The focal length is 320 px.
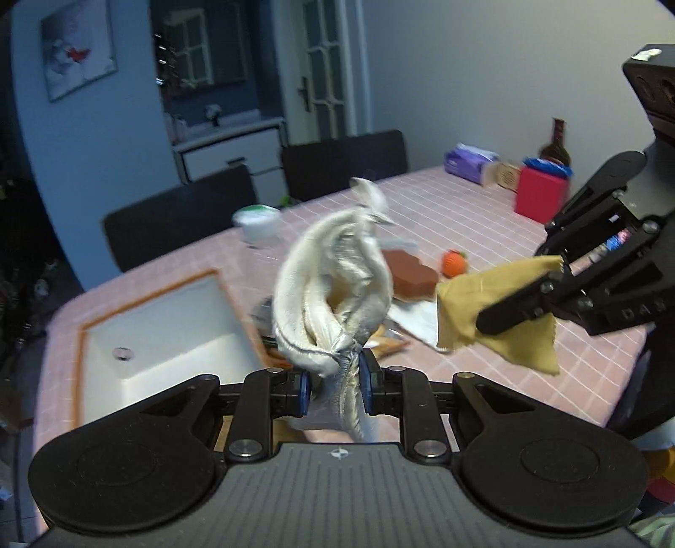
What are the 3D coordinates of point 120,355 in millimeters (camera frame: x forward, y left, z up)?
(336, 290, -100)

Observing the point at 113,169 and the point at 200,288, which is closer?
the point at 200,288

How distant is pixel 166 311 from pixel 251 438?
0.350m

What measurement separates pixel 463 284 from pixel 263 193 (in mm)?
2046

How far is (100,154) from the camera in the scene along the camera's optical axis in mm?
1282

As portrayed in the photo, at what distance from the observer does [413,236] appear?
1.970 ft

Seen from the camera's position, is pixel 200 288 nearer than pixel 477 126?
Yes

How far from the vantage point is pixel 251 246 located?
0.779 feet

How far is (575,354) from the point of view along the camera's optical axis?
1.085 ft

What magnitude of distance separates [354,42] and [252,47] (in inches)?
49.04

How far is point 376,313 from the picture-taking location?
0.418 feet

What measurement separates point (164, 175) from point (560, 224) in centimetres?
193.2

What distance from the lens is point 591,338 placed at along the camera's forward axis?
0.345 m

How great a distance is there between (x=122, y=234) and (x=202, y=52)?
1950 millimetres

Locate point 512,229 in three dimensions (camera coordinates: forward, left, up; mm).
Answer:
(603, -380, 112)

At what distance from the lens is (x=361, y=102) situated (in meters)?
1.215

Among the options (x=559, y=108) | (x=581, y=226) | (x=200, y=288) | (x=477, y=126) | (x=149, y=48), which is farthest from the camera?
(x=149, y=48)

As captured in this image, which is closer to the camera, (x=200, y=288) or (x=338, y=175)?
(x=200, y=288)

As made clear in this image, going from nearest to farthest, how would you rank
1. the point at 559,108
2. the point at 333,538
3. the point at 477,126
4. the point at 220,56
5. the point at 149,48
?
the point at 333,538 < the point at 559,108 < the point at 477,126 < the point at 149,48 < the point at 220,56

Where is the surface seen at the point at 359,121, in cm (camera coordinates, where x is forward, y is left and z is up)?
(127.5, -9.4, 71.2)

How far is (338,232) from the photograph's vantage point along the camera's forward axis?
4.94 inches

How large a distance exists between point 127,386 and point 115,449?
16.10 inches

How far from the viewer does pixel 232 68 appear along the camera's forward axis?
1871 mm
